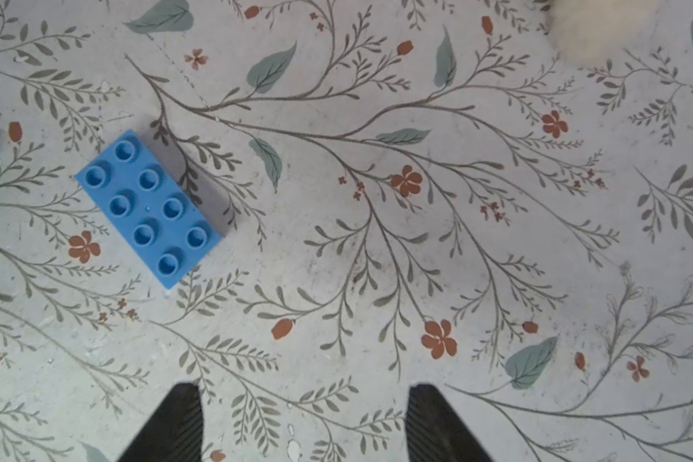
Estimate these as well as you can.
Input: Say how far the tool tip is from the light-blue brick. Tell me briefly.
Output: I'd put it at 12.4 cm.
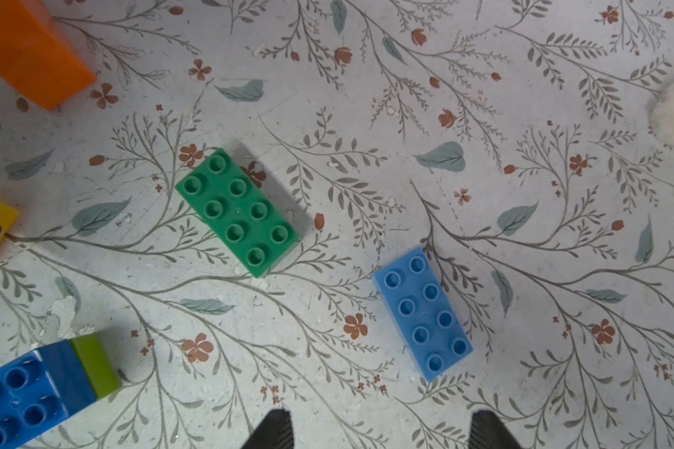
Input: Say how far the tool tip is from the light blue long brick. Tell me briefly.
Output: I'd put it at 11.0 cm.
